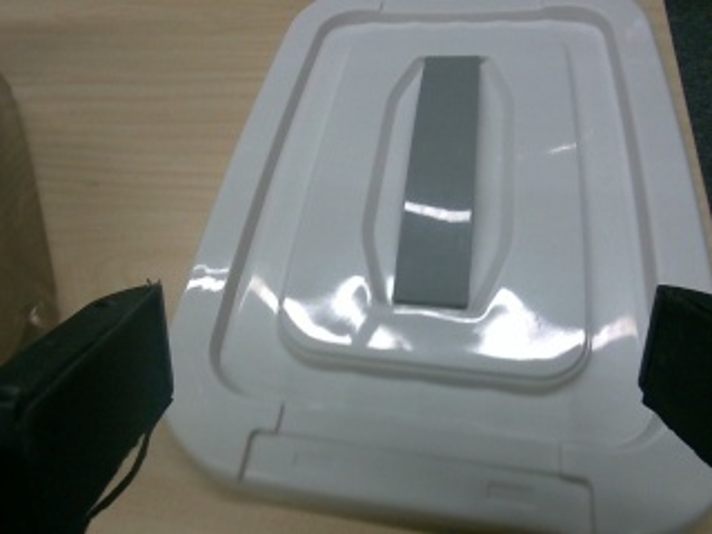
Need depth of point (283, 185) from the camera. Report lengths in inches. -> roughly 7.6 inches
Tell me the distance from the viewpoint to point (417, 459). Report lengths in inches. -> roughly 5.3 inches
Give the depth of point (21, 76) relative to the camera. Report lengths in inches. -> roughly 10.7 inches
